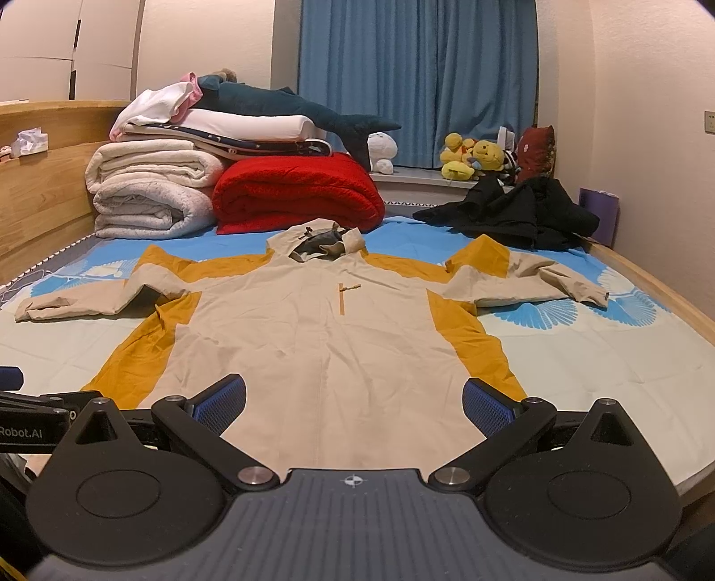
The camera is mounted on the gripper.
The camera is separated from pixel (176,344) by 46.2 centimeters.
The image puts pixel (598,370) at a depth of 43.6 centimeters.
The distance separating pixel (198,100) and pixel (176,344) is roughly 109.6 centimeters.
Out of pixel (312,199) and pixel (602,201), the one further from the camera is pixel (602,201).
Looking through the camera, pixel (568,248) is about 104.2 centimeters away.
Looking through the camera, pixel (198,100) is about 105.2 centimeters away.
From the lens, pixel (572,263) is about 90.6 centimeters away.
